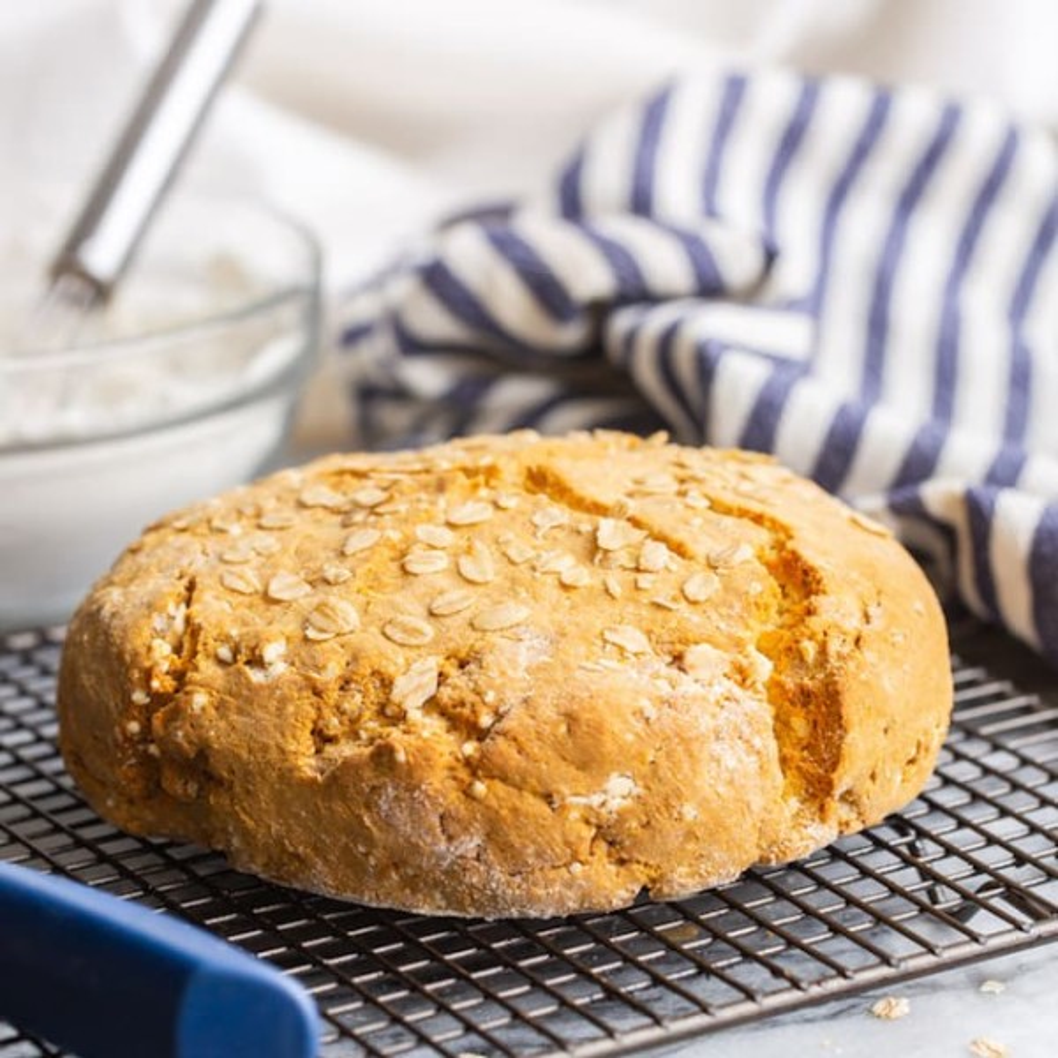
What's the range from the camera to the round bread loaf? (Unit: cm) 65.0 centimeters
Please determine how far apart point (755,559) and the round bread loaf at (510,672) are. (Unit: cm) 7.2 centimeters
Nearer to camera: point (48,612), or point (755,559)? point (755,559)
How far back from the lens is point (124,589)? (Unit: cm) 70.6 centimeters
